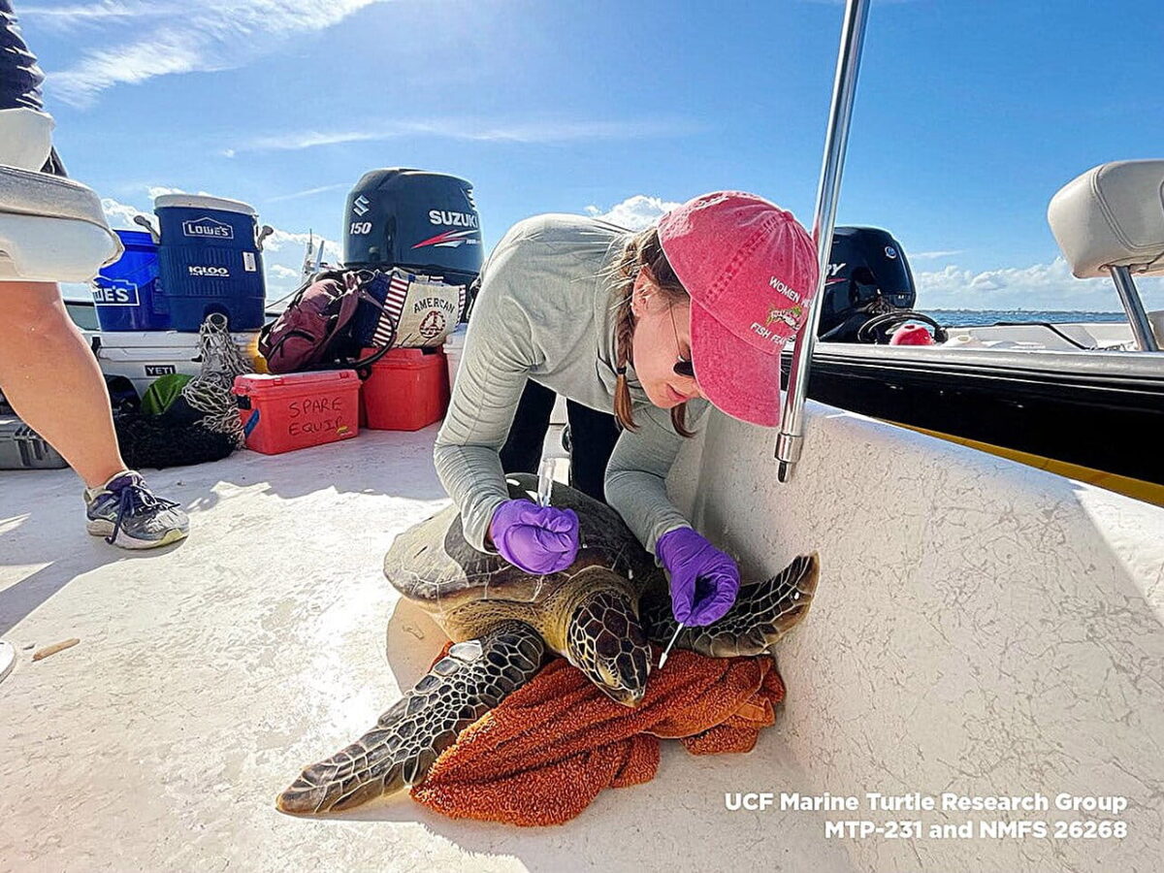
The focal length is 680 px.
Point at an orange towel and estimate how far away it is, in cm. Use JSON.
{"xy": [594, 737], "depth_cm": 84.7}
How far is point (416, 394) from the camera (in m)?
2.145
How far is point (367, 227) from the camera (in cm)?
266.1
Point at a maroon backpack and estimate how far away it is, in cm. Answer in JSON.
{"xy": [319, 327], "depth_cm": 200.0}
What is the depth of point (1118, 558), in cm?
58.3
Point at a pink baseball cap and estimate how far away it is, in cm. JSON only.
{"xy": [740, 293], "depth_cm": 76.6}
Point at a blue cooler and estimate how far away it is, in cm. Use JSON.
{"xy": [210, 261], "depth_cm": 225.4}
